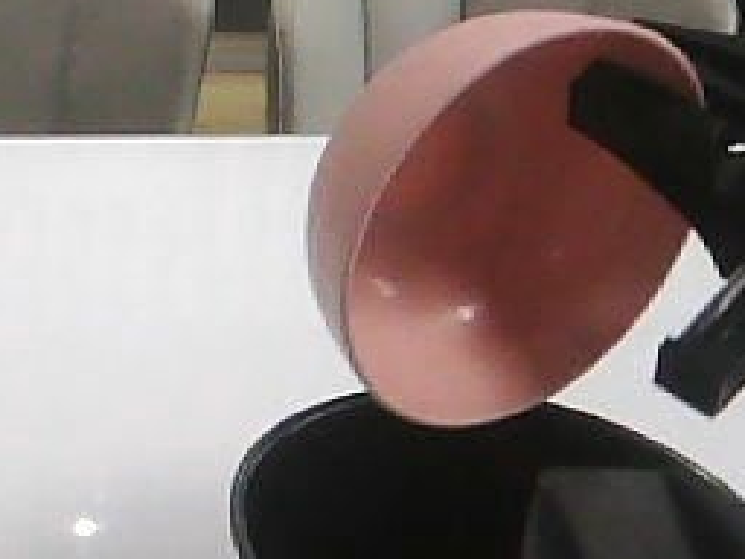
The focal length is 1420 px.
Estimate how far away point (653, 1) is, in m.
1.43
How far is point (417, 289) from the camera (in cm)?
45.1
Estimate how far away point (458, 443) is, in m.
0.52
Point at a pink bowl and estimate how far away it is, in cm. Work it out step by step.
Pixel: (490, 248)
Endpoints: (476, 420), (519, 11)
Span in the image = sqrt((519 - 476)^2 + (420 - 11)^2) = 411 px
Real span ≈ 12.4 cm
Distance = focal length * real span / span in the image = 1420 * 12.4 / 411 = 42.8 cm
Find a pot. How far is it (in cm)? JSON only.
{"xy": [379, 525], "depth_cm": 53.1}
